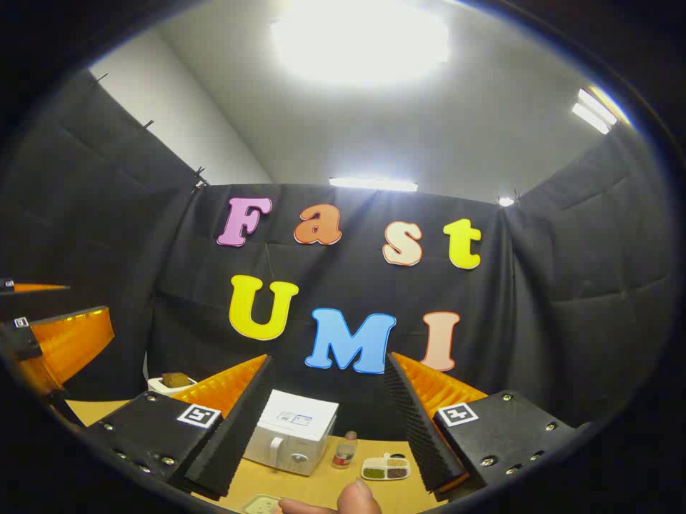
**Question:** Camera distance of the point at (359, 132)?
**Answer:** The point at (359, 132) sits about 2.119 meters away.

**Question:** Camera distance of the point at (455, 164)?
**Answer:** The point at (455, 164) sits about 2.253 meters away.

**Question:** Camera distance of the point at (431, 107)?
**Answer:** The point at (431, 107) sits about 1.589 meters away.

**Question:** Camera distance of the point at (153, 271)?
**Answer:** The point at (153, 271) sits about 0.914 meters away.

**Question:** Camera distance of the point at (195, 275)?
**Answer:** The point at (195, 275) sits about 0.964 meters away.

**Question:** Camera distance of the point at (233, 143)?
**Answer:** The point at (233, 143) sits about 2.161 meters away.

